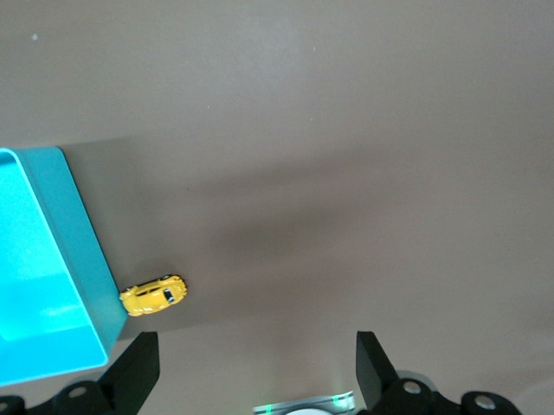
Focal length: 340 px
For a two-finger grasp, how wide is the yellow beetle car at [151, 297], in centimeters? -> Around 5.0 cm across.
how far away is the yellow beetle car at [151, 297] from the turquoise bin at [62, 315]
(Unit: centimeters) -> Roughly 17.3 cm in a straight line.
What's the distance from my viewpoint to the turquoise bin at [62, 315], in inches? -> About 22.6 in.
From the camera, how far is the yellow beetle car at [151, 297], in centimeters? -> Its depth is about 54.2 cm.
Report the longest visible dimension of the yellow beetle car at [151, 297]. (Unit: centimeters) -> I'd say 10.9 cm.
